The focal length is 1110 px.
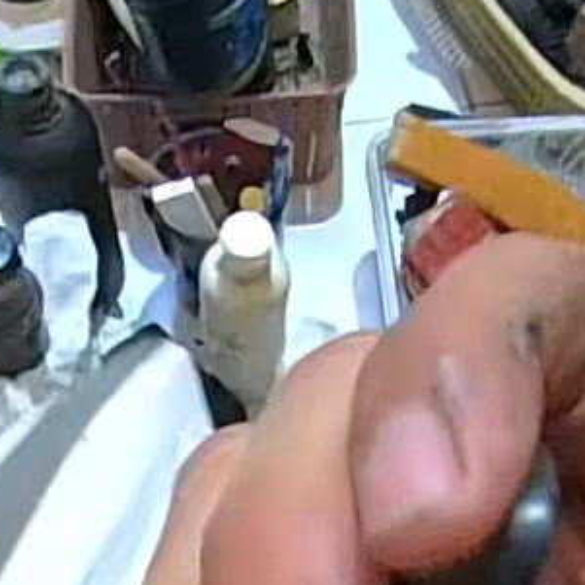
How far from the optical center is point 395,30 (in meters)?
0.89

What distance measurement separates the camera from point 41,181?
0.65 metres

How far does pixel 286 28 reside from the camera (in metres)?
0.86

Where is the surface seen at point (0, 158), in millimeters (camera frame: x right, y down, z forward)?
(-163, -74, 642)

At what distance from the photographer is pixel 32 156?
63.7cm

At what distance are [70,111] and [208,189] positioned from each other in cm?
9.0

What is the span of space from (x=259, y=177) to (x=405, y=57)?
277 mm

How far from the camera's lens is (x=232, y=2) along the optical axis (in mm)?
671

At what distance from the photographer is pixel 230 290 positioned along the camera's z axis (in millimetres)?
607

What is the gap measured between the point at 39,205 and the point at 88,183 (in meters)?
0.03

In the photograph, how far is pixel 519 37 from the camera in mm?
776

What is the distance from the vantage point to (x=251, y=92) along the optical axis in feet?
2.37

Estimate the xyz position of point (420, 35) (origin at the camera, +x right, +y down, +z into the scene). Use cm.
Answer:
(10.2, -20.0, 88.5)

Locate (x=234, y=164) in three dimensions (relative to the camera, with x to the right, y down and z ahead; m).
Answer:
(-0.033, -0.073, 0.648)

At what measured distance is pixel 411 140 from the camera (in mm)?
679
